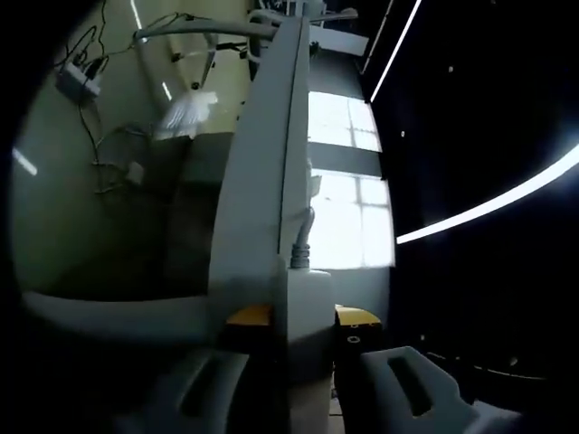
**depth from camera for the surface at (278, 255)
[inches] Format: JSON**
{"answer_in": 5.2}

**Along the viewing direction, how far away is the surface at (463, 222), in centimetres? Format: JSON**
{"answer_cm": 138.8}

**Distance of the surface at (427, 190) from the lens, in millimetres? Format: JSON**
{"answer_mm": 2333}

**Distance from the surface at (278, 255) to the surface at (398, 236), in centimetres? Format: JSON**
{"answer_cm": 335.9}

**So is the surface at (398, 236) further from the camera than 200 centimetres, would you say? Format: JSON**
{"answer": true}

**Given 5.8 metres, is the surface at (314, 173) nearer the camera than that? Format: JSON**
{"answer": true}

